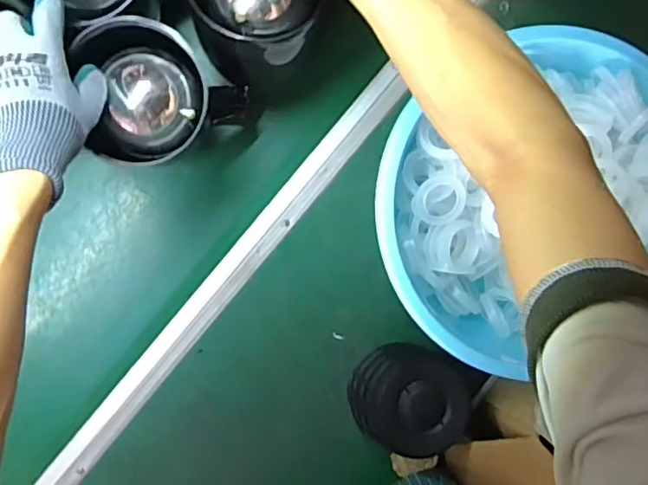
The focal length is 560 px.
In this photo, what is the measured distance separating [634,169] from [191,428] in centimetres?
59.8

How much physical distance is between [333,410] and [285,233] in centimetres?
23.5

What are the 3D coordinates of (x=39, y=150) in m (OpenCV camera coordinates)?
(-0.208, -0.067, 0.408)

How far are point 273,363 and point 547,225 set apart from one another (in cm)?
47.8

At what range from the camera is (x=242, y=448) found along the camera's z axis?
2.306 ft

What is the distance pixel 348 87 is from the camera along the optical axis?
0.685m

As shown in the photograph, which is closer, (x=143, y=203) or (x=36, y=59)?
(x=36, y=59)

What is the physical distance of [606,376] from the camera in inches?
9.23

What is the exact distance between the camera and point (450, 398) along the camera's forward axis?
0.651m

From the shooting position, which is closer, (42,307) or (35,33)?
(35,33)

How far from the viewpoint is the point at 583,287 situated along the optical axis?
25.0 centimetres

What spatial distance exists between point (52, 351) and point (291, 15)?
1.596ft

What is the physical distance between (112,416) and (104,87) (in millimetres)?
413

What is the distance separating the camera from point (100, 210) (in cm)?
67.5

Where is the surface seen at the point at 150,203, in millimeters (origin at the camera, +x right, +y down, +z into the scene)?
(-217, -49, 696)

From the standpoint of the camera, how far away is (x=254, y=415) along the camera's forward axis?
2.297 feet

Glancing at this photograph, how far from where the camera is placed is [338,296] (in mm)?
708

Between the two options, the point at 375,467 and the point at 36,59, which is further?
the point at 375,467

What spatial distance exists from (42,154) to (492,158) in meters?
0.316

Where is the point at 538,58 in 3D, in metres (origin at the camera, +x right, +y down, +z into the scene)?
(0.245, -0.211, 0.639)

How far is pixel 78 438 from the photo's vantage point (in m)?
0.692
